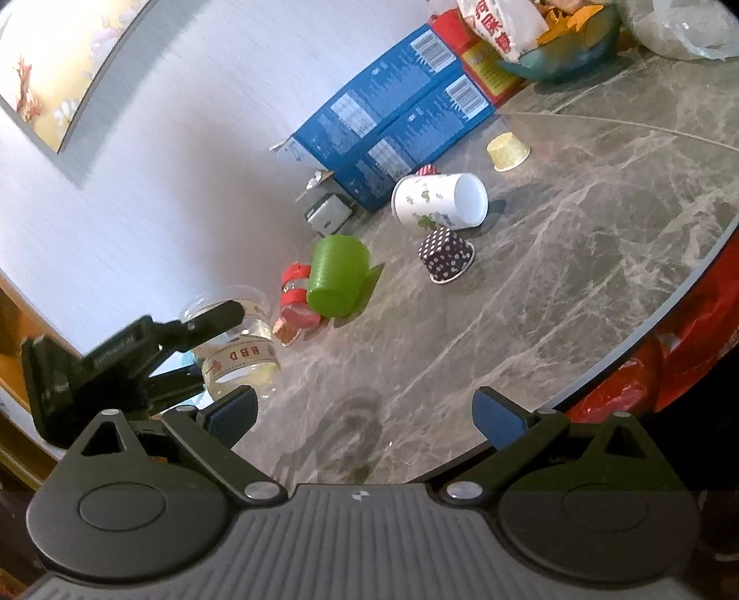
Knock the white paper cup at (452, 201) into the green cup at (340, 265): which way does the green cup at (340, 265) go on camera, right or left?
left
Suppose the green cup at (340, 265) is pushed on its left side, camera view. Does it slide toward the white paper cup at (452, 201)?
yes
